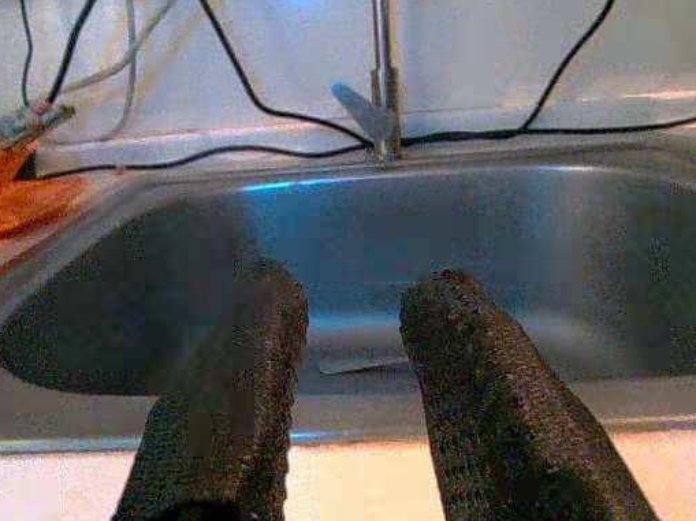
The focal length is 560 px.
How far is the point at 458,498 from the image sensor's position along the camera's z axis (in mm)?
76

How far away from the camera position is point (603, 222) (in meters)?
0.494

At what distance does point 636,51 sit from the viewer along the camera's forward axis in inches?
22.41

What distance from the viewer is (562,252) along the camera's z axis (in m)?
0.521

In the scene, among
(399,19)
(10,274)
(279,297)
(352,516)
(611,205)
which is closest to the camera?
(279,297)

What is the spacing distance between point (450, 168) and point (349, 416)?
38.2cm

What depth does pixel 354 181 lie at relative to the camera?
20.72 inches

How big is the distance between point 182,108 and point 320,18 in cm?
18.0

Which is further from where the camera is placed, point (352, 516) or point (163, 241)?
point (163, 241)

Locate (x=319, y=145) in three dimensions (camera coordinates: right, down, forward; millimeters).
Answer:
(-32, -126, 592)

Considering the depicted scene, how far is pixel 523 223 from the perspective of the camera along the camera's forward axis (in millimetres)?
527

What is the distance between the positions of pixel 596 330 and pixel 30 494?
472 mm

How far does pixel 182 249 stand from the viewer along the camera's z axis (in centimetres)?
50.8

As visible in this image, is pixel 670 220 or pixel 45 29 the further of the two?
pixel 45 29

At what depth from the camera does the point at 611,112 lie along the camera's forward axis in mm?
586

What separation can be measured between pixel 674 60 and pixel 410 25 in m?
0.276

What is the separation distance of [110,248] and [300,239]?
18.6 centimetres

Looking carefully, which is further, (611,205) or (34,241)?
(611,205)

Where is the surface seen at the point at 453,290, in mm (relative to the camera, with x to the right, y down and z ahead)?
(17, 5, 92)

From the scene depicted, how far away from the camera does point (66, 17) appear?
0.546m

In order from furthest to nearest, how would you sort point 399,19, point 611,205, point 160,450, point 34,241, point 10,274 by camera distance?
1. point 399,19
2. point 611,205
3. point 34,241
4. point 10,274
5. point 160,450

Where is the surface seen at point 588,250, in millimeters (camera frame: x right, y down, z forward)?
(220, -9, 508)

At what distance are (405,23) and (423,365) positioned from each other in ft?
1.774
